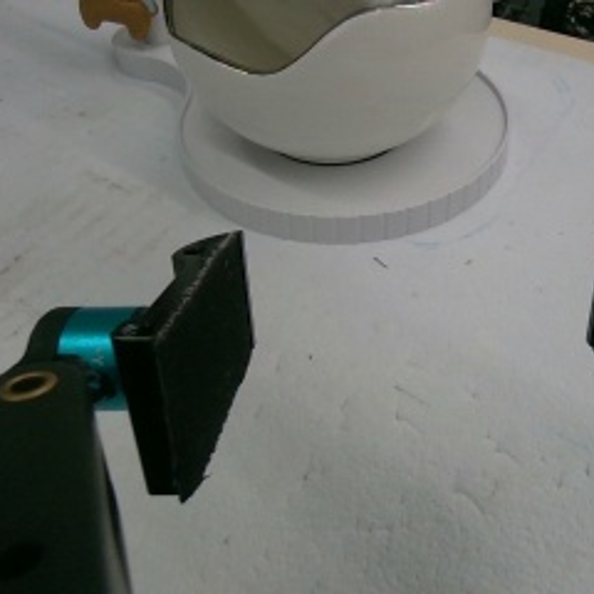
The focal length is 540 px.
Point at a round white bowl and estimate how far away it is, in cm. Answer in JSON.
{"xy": [337, 105], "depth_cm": 19.5}
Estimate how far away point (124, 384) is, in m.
0.074
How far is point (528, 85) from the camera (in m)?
0.318
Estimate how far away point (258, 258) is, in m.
0.225
